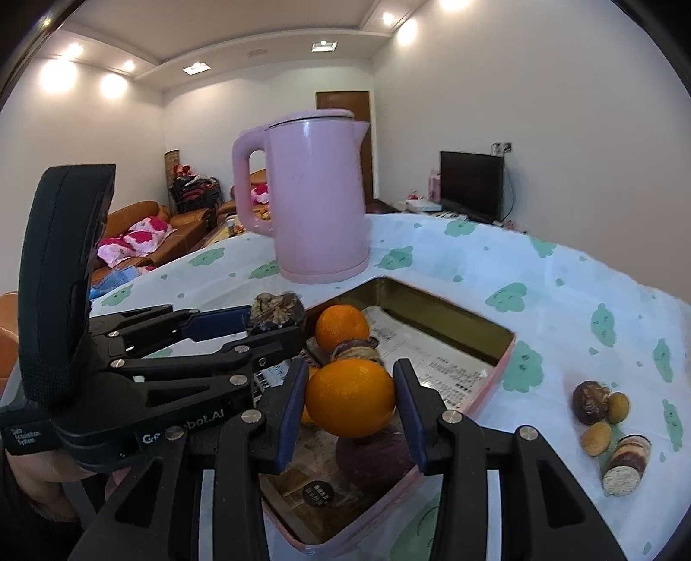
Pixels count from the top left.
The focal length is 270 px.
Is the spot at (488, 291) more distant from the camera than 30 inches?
no
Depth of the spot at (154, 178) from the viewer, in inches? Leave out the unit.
114.2
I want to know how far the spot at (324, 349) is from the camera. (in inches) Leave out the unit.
8.3
